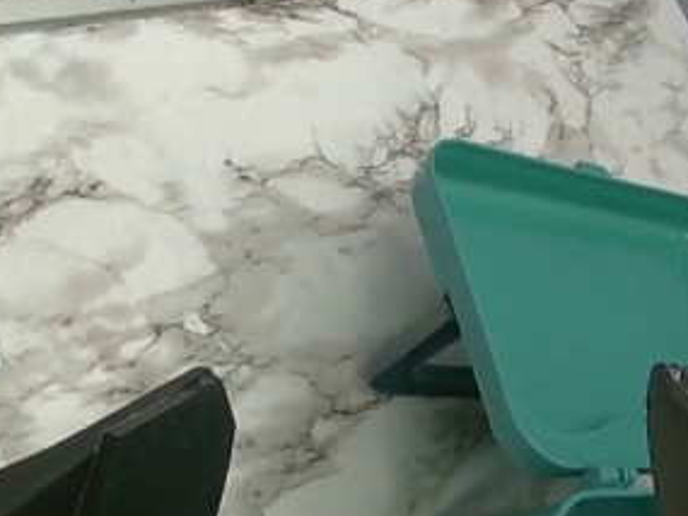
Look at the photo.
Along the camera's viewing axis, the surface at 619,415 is 39.4 cm out.
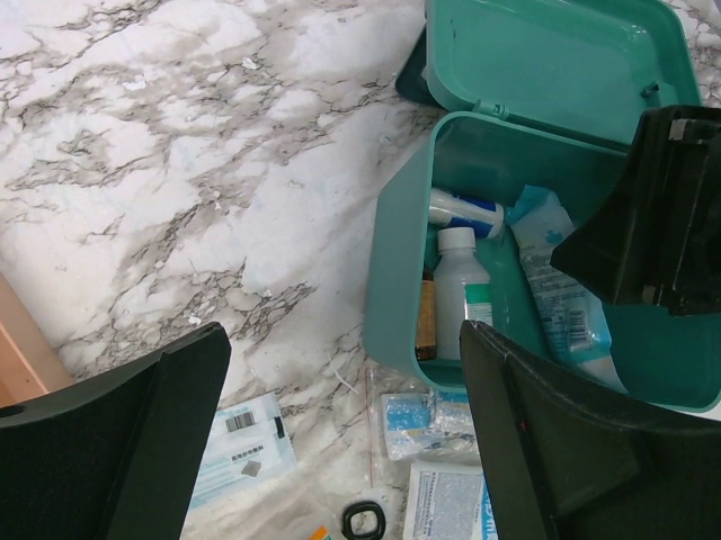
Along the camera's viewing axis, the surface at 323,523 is 32.6 cm out.
